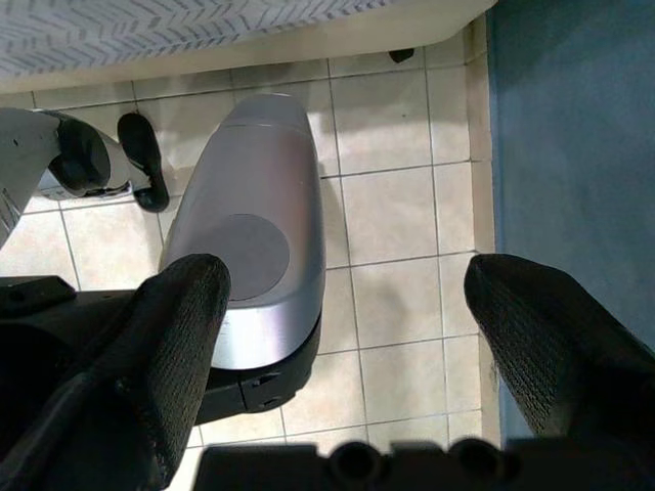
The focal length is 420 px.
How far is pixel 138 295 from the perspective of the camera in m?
0.08

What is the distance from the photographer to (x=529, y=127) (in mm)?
592

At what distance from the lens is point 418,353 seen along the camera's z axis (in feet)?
2.77

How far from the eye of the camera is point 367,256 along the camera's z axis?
30.83 inches

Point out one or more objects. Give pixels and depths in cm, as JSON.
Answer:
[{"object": "tiled floor", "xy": [389, 215], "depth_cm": 76.5}]

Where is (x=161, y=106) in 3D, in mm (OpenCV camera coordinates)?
(-272, -225, 679)

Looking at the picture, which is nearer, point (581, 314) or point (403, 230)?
point (581, 314)

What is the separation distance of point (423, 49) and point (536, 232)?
0.36 m

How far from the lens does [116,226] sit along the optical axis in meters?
0.72

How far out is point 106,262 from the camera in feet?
2.41

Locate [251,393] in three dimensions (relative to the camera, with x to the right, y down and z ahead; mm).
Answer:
(-36, 72, 198)

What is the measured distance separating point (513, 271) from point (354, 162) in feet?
2.18

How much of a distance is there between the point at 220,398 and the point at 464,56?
27.72 inches

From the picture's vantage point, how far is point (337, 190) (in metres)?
0.75

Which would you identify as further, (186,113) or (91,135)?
(186,113)

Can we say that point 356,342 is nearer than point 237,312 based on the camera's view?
No

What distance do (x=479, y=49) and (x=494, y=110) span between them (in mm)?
102

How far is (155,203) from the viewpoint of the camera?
2.307ft
